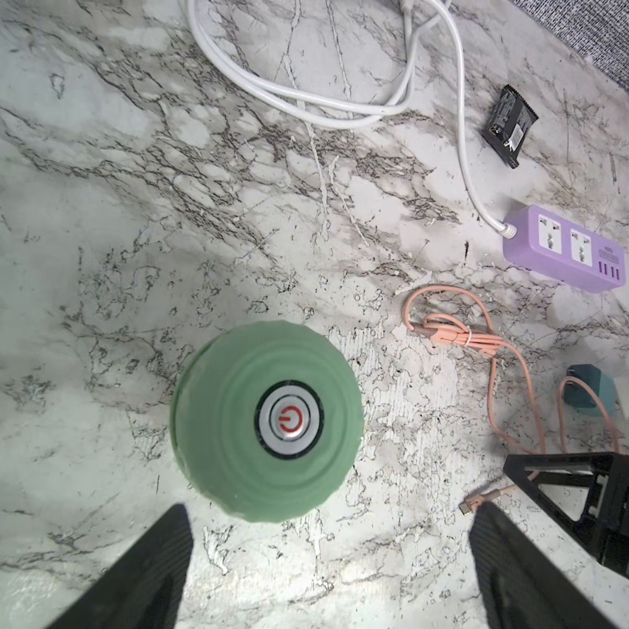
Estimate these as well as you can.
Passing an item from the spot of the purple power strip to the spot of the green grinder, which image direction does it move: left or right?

left

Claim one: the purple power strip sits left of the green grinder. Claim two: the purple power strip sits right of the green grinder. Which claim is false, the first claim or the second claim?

the first claim

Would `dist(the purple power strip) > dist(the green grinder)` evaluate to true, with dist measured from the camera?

yes

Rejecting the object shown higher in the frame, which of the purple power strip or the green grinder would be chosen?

the green grinder

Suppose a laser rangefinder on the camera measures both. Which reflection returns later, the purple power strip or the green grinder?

the purple power strip

